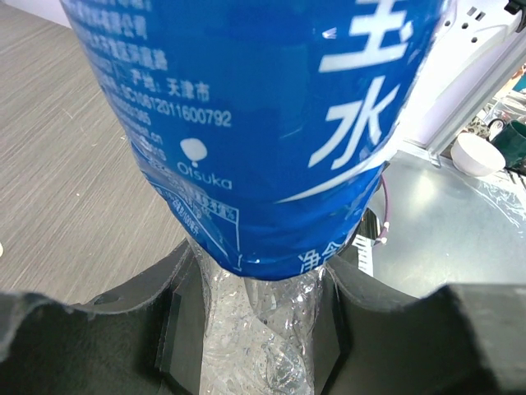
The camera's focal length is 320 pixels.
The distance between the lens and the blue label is 4.8cm.
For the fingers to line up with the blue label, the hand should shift 0.2cm right.
